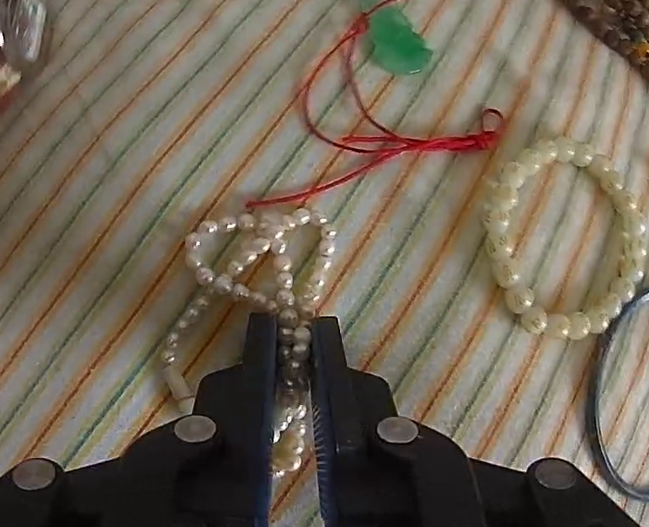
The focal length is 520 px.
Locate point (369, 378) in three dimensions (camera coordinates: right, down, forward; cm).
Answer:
(0.9, 2.2, 9.7)

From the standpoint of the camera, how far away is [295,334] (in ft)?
0.406

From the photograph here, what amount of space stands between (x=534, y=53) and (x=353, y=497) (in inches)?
6.03

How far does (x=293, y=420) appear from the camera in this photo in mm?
121

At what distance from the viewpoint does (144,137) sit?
0.135 m

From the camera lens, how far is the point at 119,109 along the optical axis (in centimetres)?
13.6

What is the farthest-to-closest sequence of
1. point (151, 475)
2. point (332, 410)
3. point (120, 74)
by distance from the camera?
point (120, 74) → point (332, 410) → point (151, 475)

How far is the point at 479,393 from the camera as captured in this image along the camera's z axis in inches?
5.18

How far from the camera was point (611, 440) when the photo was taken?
134 millimetres

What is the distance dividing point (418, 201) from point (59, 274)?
9.9 cm

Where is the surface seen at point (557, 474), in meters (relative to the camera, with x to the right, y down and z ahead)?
(0.035, 0.032, 0.068)

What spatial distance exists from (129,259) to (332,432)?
7.4cm

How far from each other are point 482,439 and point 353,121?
9.5cm

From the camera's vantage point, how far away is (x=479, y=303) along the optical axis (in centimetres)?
13.7

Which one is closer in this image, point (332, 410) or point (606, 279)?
point (332, 410)

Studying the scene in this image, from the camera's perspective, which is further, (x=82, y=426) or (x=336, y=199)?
(x=336, y=199)

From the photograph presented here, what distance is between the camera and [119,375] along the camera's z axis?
121 mm

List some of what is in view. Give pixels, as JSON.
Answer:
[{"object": "pale bead bracelet", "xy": [561, 236]}, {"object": "pearl necklace", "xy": [258, 257]}]
